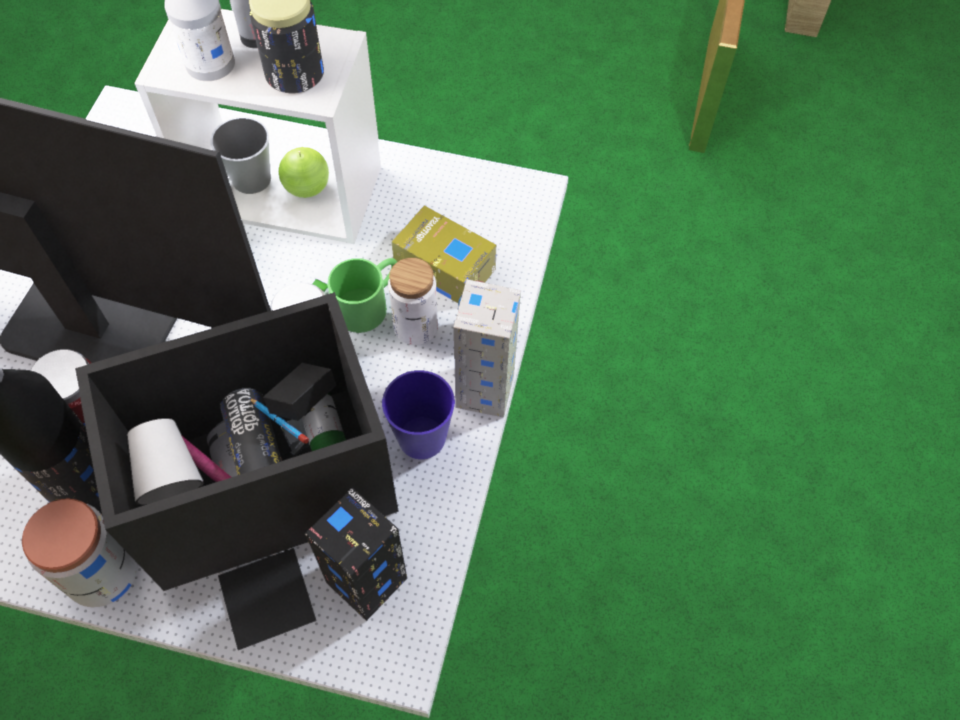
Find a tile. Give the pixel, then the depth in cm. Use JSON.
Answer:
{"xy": [266, 598], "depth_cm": 118.3}

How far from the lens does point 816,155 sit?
2.679 meters

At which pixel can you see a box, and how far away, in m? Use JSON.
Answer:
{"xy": [485, 347], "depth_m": 1.158}

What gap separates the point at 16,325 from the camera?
136.1 centimetres

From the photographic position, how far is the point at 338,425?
1.216 metres

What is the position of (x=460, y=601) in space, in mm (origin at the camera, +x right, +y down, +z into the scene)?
(-41, 509, 2062)

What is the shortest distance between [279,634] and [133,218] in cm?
51.2

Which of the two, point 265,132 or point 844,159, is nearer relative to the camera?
point 265,132

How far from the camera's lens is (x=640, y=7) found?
116.63 inches

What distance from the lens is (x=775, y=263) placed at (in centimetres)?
250.0

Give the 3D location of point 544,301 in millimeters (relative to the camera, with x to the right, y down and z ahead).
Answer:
(161, -146, 2436)

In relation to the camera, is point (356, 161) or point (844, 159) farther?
point (844, 159)

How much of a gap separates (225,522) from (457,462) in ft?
1.051

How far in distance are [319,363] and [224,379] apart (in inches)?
4.71

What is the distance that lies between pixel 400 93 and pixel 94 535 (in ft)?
6.435

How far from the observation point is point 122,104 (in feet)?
5.186

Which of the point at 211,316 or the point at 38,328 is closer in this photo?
the point at 211,316

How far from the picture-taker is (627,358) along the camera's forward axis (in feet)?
7.734

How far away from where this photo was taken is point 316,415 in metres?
1.212
